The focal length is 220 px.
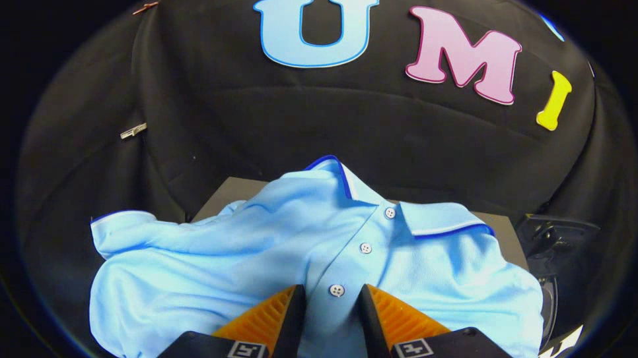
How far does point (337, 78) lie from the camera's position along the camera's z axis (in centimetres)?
53.5

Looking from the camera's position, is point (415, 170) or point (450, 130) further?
point (415, 170)

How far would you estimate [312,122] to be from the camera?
0.633 metres

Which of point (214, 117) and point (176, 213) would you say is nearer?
point (214, 117)

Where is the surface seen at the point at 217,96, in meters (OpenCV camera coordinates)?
(-0.323, -0.310, 0.592)

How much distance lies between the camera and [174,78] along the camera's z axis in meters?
0.534

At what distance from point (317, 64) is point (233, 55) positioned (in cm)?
25.0

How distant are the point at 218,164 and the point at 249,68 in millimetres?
443

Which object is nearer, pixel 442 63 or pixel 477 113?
pixel 442 63

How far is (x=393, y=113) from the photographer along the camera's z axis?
0.580m

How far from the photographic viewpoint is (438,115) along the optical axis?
1.808 ft

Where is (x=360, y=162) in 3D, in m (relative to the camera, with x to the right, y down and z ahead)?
(0.137, -0.064, 0.703)

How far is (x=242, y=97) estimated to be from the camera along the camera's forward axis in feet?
1.947

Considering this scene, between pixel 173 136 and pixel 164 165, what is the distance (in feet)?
0.453

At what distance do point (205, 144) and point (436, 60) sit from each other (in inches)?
32.27

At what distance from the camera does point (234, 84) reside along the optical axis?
56.3 cm

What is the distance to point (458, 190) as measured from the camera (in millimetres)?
702
